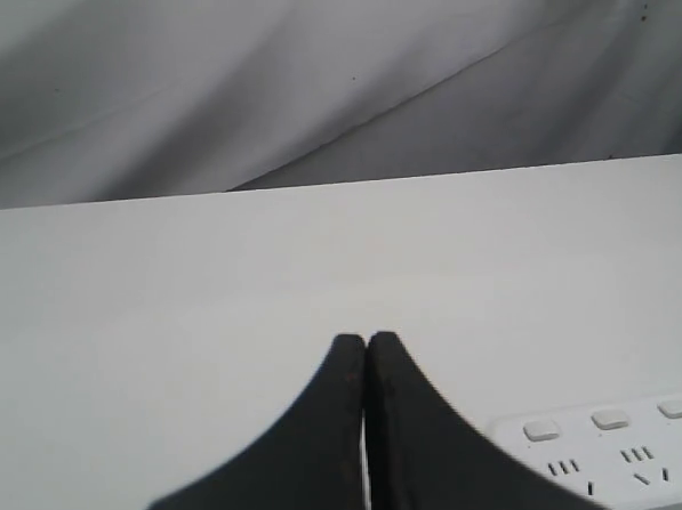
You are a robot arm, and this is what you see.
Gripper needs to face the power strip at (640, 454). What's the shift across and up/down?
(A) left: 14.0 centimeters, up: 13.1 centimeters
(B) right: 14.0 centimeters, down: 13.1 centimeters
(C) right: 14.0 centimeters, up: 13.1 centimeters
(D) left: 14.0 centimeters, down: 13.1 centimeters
B
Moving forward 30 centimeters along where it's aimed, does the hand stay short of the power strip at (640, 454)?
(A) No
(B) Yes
A
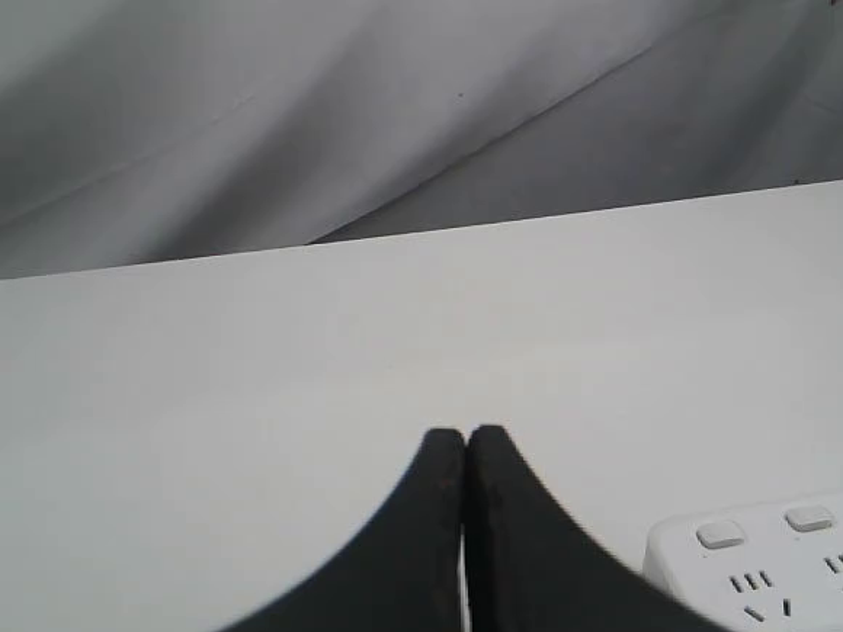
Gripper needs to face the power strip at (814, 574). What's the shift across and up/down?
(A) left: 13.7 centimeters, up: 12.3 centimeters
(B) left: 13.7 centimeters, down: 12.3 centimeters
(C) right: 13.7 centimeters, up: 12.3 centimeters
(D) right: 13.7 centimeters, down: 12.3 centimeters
D
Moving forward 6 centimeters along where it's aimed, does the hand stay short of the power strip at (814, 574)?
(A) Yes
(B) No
A
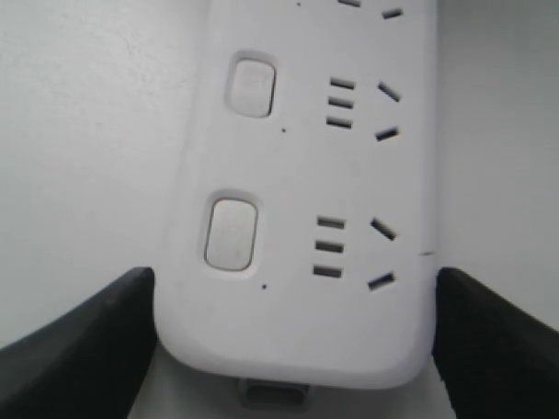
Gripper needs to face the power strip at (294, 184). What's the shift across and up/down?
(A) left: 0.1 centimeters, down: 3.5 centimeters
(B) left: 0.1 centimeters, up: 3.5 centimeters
B
